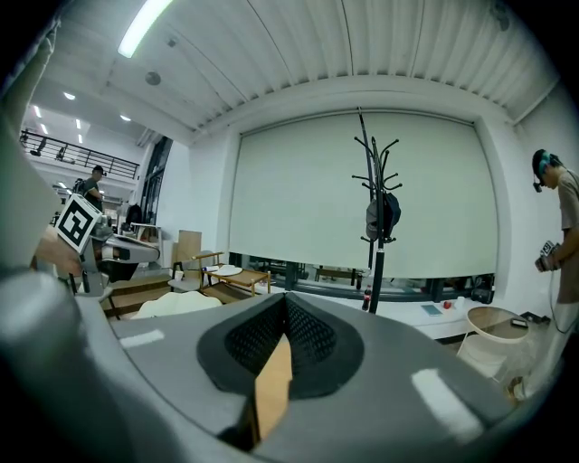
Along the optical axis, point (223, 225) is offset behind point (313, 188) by thirty-one centimetres.
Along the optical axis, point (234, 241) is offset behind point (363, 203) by fifty-five centimetres.
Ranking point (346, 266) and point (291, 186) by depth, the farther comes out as point (291, 186).
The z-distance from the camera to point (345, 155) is one hundred thirty centimetres.
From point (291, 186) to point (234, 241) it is one hundred three centimetres.
